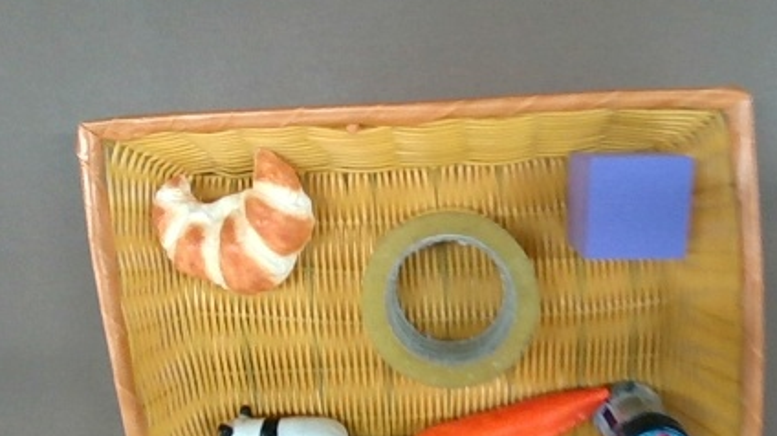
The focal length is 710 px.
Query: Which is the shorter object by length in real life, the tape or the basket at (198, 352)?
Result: The tape.
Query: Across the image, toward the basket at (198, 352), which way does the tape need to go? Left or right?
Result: Left.
